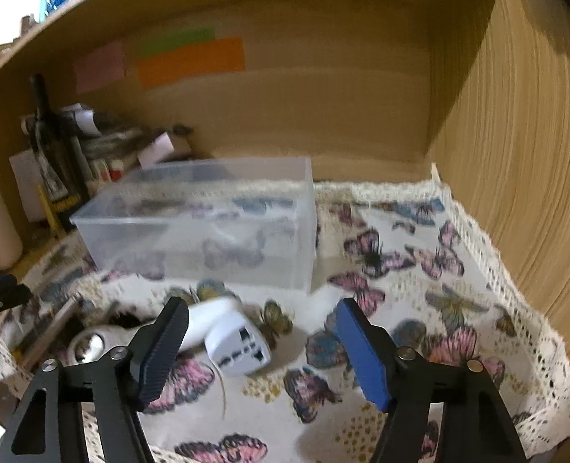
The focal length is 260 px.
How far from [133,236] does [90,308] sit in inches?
3.72

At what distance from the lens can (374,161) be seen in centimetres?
43.0

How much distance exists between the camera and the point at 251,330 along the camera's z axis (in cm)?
15.3

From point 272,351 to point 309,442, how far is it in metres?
0.08

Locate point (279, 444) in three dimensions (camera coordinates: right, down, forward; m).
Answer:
(0.000, 0.129, 0.116)

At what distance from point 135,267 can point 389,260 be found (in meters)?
0.27

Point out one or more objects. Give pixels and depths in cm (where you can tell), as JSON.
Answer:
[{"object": "butterfly-print cloth", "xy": [412, 295], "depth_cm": 21.2}, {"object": "white travel adapter", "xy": [238, 349], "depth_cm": 14.8}, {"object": "clear plastic bin", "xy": [201, 229]}, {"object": "shiny lens", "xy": [101, 341], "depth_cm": 13.8}]

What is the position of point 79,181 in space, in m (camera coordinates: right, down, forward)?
(-0.341, -0.088, 0.321)

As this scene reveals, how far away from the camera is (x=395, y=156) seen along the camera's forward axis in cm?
42.0

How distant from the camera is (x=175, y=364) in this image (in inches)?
6.41

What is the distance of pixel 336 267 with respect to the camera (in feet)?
0.83

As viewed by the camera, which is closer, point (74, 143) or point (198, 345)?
point (198, 345)

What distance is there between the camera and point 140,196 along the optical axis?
36.6 centimetres

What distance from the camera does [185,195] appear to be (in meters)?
0.39

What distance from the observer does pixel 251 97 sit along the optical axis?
15.29 inches

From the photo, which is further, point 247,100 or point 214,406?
point 247,100

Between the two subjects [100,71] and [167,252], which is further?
[100,71]

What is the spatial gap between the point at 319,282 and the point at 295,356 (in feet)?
0.27
